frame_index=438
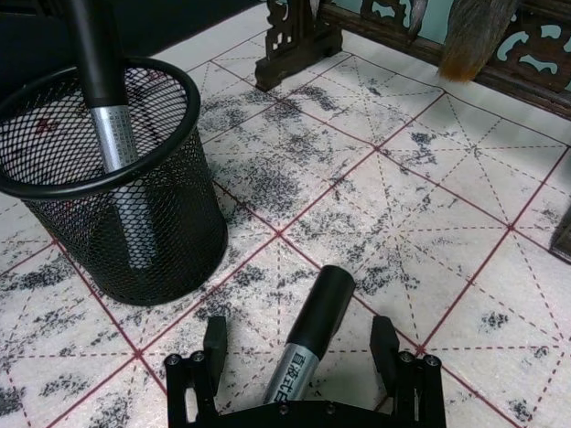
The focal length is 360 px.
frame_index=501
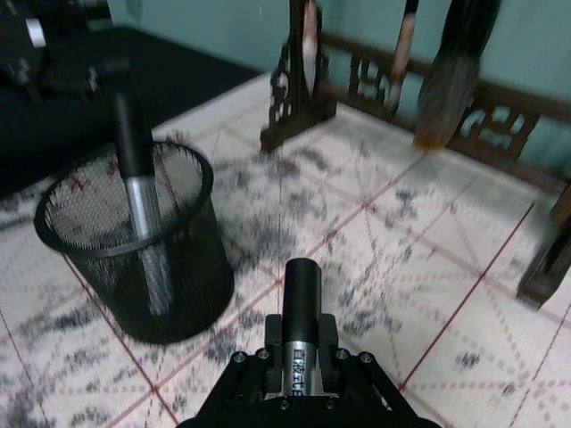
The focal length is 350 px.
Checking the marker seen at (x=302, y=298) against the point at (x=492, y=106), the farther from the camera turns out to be the point at (x=492, y=106).
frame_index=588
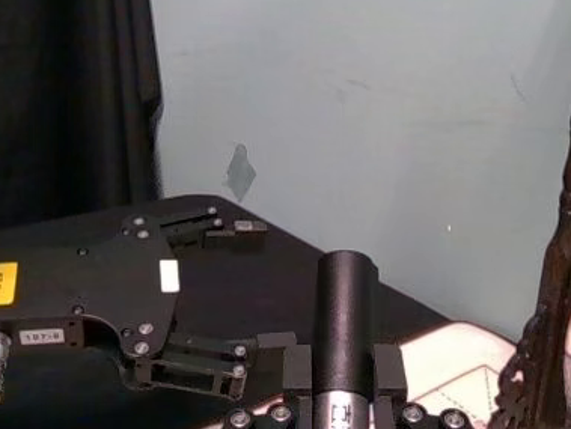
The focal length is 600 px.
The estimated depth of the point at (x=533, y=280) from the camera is 0.44 meters.
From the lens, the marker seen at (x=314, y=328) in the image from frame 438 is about 0.17 meters away.
